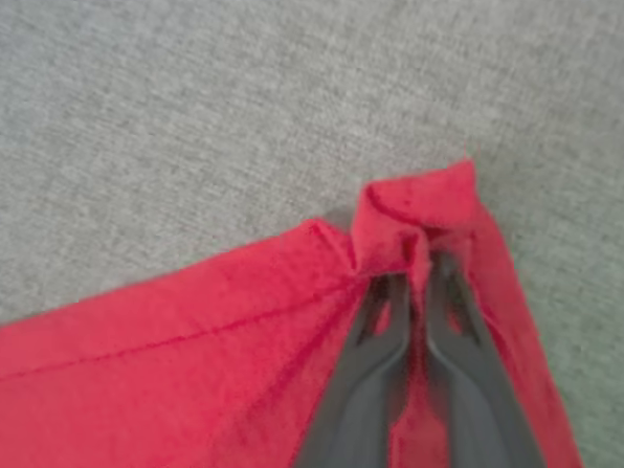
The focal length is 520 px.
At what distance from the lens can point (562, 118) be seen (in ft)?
0.324

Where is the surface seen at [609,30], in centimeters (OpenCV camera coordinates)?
(6.2, -4.3, 9.7)

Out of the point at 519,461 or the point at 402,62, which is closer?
the point at 519,461

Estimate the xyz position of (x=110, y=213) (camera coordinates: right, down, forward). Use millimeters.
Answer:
(-42, -4, 119)

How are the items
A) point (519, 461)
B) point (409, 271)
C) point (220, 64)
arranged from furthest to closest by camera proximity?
1. point (220, 64)
2. point (409, 271)
3. point (519, 461)

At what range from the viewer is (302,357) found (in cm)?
10.6

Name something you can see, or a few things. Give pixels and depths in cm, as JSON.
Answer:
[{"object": "garment", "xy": [59, 453], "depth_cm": 11.8}]

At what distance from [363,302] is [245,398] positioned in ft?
0.119

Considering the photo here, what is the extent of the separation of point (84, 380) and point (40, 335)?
1.4cm

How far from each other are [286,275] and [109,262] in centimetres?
4.0

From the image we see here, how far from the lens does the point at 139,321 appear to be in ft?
0.375

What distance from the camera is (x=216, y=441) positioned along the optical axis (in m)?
0.110

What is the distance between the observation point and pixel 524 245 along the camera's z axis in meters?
0.100

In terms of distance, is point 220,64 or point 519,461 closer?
point 519,461

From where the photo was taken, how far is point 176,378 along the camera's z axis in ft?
0.369

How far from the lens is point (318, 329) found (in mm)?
104

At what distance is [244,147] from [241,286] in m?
0.029

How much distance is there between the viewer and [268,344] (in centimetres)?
10.8
